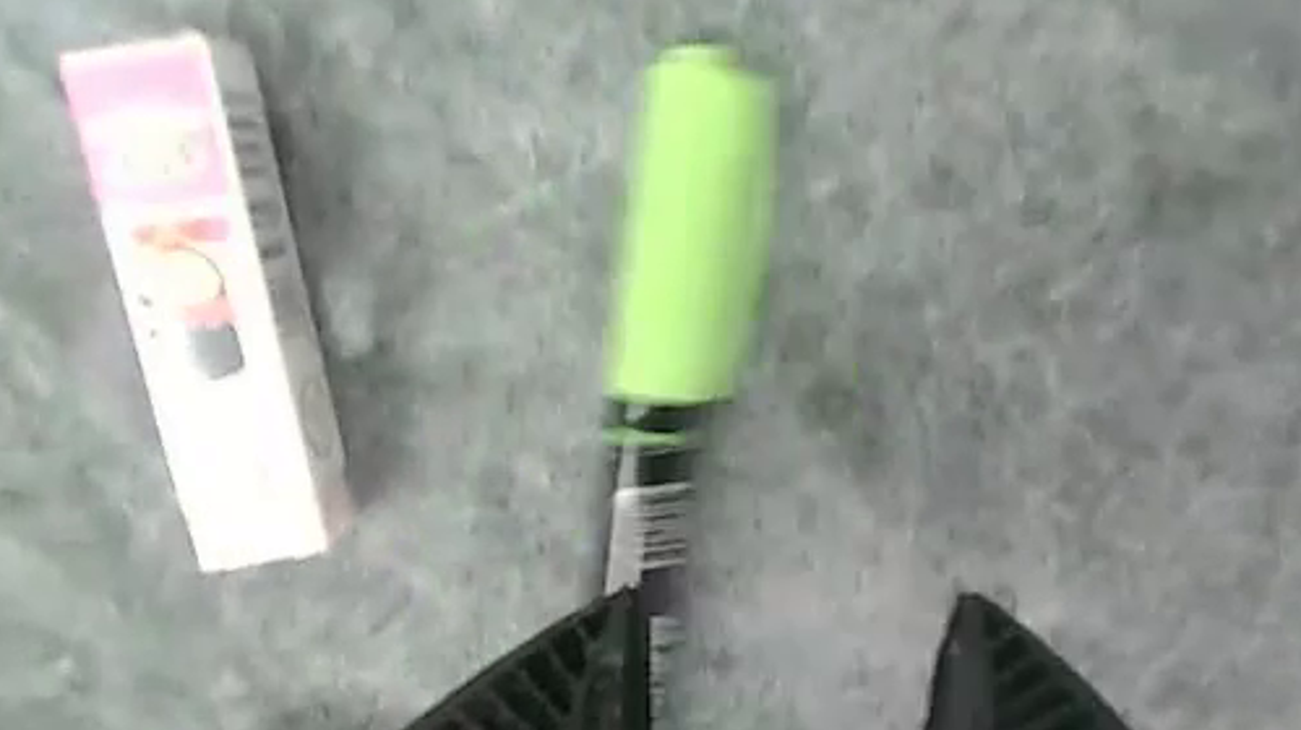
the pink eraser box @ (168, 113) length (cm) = 6
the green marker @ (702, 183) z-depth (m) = 0.15
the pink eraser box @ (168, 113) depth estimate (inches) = 5
